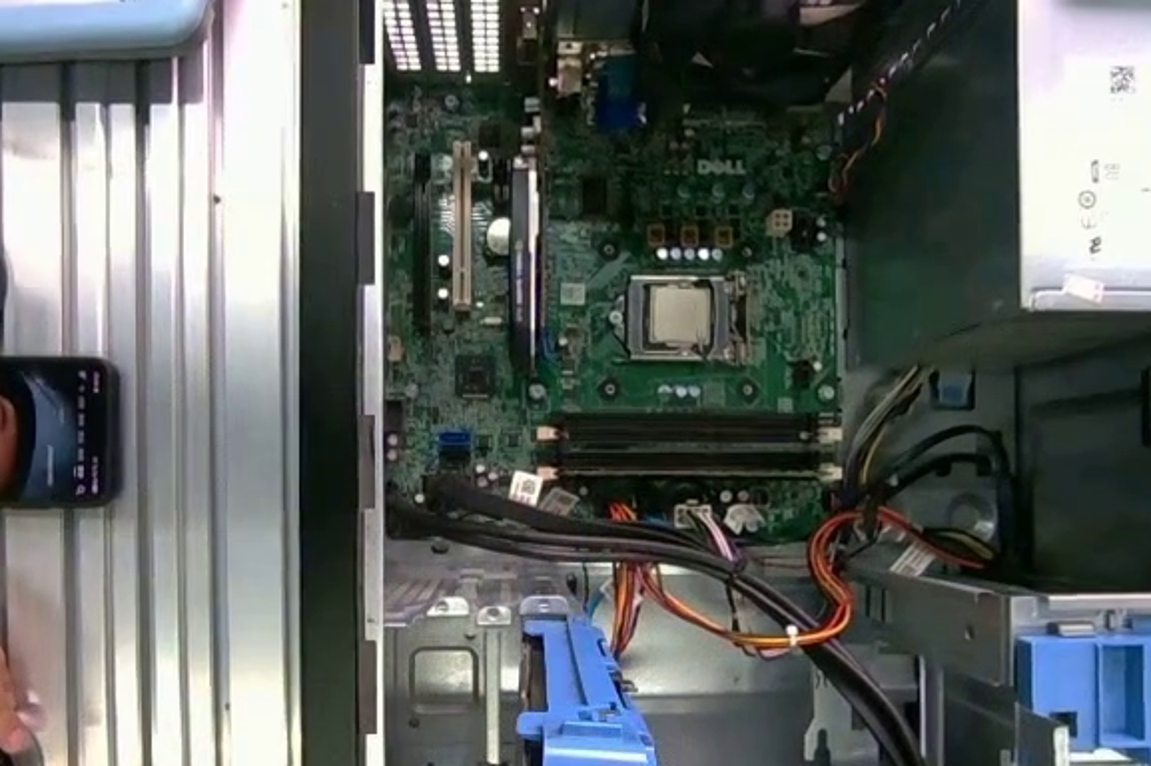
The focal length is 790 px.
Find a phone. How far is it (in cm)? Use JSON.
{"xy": [8, 429], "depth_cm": 41.1}
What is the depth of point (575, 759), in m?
0.122
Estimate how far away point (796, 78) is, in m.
0.355
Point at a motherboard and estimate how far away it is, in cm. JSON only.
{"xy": [611, 328], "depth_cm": 42.2}
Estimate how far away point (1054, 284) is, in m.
0.286
